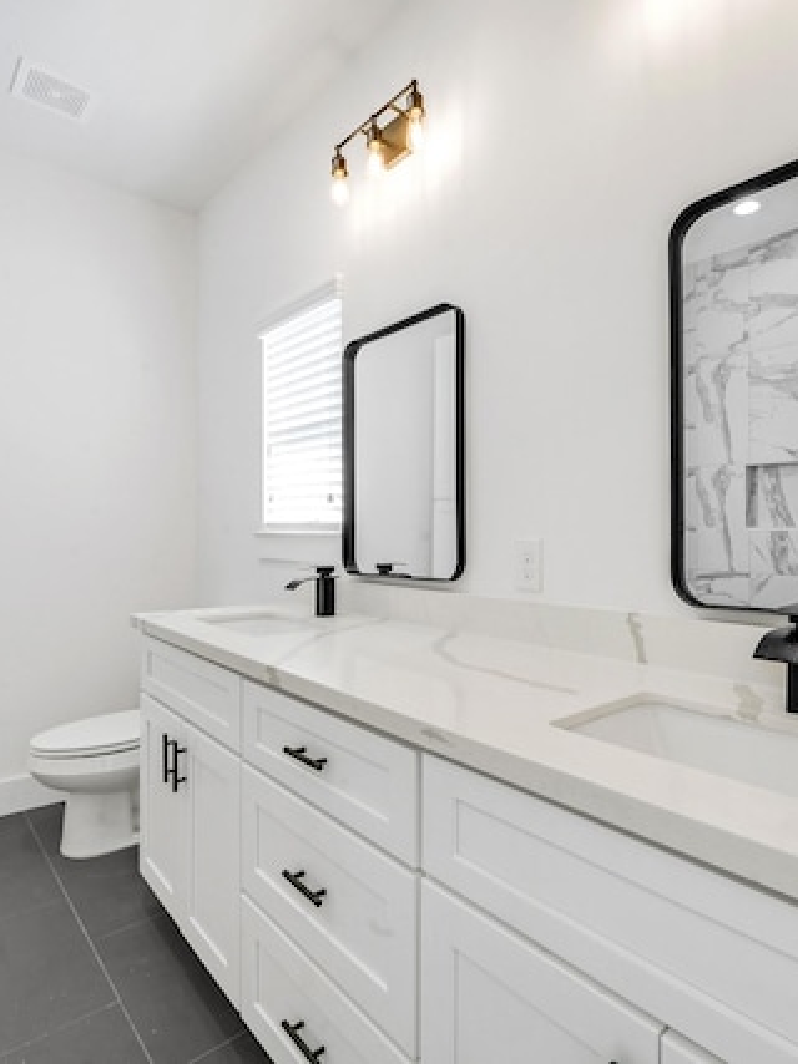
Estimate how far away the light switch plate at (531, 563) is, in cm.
154.4
